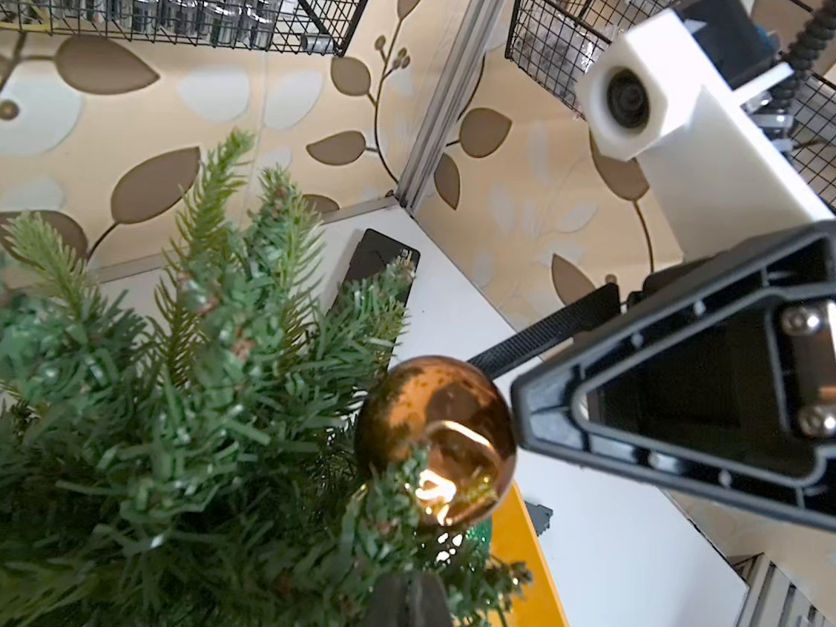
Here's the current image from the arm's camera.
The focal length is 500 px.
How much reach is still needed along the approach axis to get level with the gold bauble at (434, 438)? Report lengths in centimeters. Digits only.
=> 3.2
